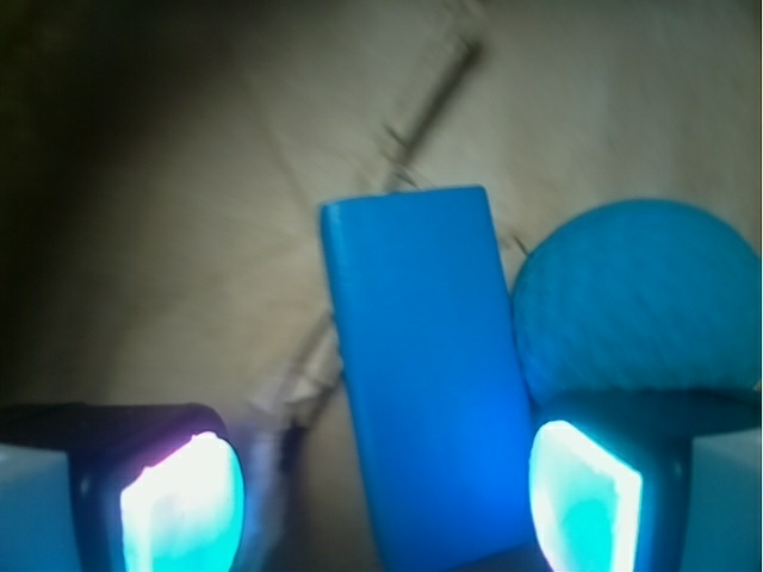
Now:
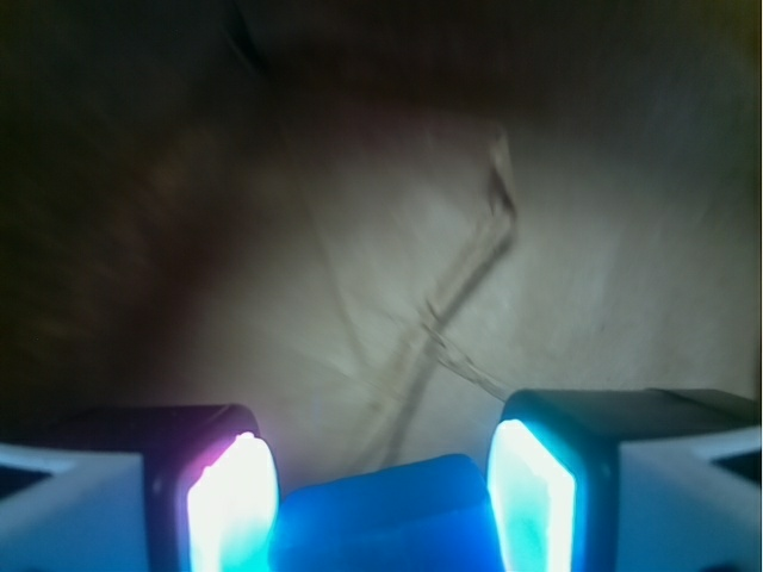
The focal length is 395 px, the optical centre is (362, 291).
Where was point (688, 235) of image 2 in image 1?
[694, 32]
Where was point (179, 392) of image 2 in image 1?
[88, 288]
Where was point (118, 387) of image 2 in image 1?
[19, 294]
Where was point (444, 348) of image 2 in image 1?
[413, 186]
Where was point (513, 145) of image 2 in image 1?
out of view
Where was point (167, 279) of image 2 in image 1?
[64, 155]
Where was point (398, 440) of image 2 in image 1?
hidden
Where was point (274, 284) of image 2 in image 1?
[192, 138]
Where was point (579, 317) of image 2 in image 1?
[580, 132]
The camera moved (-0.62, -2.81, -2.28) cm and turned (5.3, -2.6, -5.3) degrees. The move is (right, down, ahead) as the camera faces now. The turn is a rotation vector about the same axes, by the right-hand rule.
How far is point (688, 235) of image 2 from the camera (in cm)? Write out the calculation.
In image 1: (694, 32)
Lens distortion: too large to triangulate
Depth by eye: about 10.0 cm
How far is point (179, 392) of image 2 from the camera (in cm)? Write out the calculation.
In image 1: (88, 288)
Lens distortion: too large to triangulate
Depth by eye: about 11.5 cm
